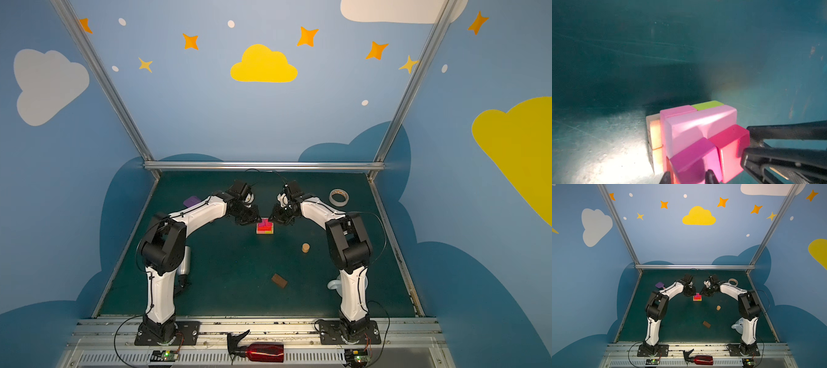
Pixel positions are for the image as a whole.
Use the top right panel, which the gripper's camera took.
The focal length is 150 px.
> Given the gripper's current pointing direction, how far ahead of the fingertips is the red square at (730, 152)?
approx. 1.8 centimetres
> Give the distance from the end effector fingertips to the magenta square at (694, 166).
approx. 0.7 centimetres
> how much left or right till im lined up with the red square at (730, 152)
right: 3.3 centimetres
